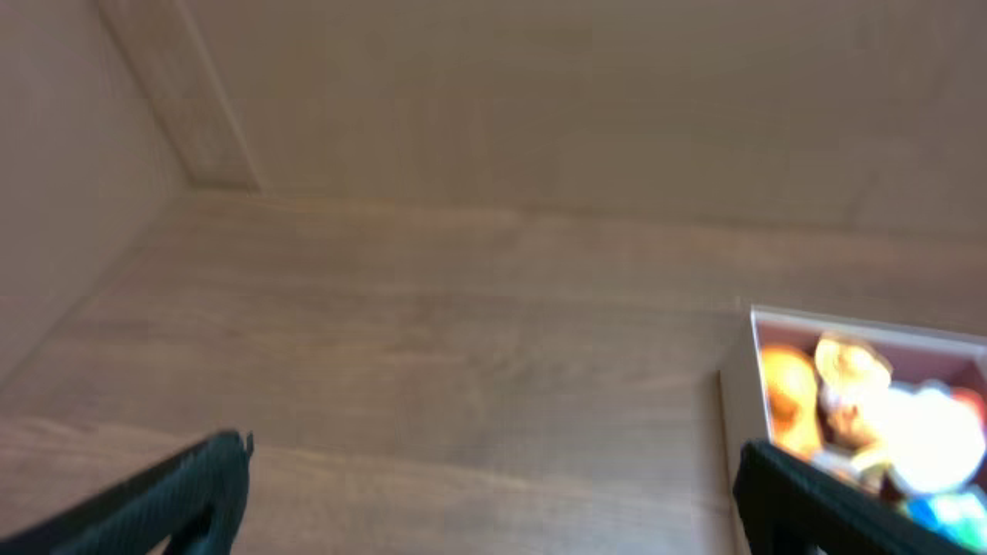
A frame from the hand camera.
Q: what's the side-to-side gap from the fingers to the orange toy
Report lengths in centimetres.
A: right: 25.7 centimeters
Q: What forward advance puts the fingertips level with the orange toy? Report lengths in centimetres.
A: 29.1 centimeters
